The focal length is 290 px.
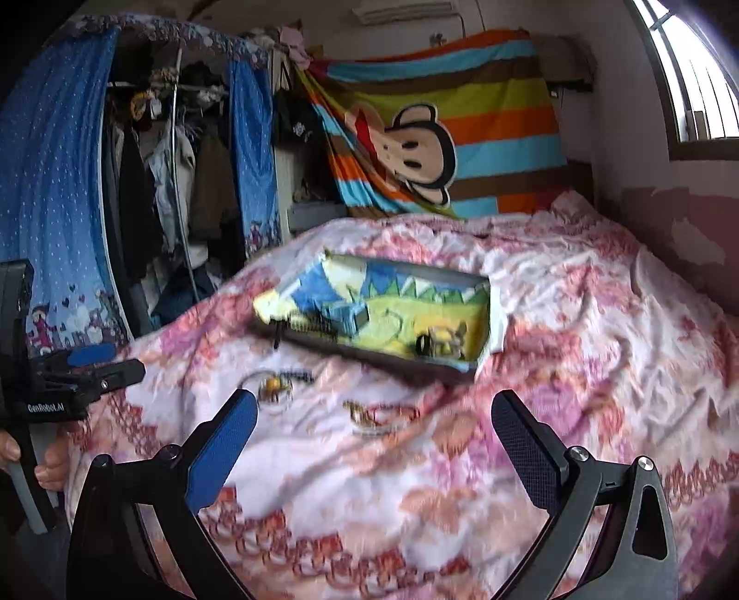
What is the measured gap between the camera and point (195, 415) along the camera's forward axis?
0.252 m

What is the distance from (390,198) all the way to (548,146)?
104.9 centimetres

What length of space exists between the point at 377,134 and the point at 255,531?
1.806 m

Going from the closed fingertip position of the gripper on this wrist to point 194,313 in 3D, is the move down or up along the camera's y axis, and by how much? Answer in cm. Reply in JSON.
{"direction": "up", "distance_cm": 3.3}

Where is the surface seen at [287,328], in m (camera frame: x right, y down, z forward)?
(-0.121, 0.025, 0.396)

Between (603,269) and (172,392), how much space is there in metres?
1.129

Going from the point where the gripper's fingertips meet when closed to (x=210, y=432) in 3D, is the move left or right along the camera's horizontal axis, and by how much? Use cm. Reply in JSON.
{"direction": "left", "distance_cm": 5.1}

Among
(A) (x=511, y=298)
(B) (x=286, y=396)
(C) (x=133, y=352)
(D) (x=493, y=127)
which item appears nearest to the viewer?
(B) (x=286, y=396)

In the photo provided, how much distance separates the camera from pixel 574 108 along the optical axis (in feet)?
3.700

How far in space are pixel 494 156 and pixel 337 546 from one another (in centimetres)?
181.2

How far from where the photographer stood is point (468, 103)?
50.42 inches

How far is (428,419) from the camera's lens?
0.270 metres

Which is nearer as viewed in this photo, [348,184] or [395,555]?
[395,555]

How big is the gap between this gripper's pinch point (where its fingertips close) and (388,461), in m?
0.132

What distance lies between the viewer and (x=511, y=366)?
33.9 centimetres

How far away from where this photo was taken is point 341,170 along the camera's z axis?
132.9cm

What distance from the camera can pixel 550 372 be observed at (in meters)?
0.285

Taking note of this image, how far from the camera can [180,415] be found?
271mm

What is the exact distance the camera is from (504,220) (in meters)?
1.283

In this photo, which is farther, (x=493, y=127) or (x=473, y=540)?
(x=493, y=127)

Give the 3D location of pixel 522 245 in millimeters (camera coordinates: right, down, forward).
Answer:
(605, -266, 1007)

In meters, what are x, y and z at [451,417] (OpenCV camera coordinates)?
(0.080, 0.106, 0.262)

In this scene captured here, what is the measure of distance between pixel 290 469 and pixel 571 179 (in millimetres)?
1951

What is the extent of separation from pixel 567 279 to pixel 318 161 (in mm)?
1463

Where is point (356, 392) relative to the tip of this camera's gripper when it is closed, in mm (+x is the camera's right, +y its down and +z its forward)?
(-20, 63, 211)

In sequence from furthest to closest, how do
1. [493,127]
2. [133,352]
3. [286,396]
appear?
[493,127] → [133,352] → [286,396]

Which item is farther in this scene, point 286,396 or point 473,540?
point 286,396
